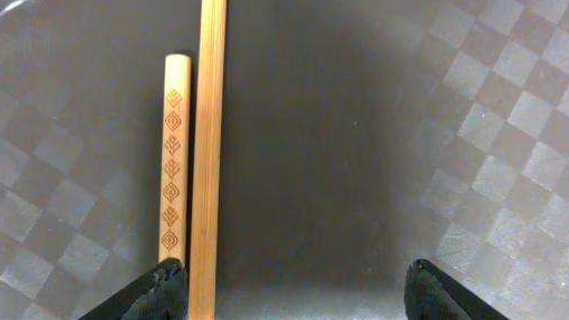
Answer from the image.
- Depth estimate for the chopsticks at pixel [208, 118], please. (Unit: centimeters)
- 11.1 cm.
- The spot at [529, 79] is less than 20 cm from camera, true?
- Yes.
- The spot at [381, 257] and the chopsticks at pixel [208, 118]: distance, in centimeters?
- 6.9 cm.
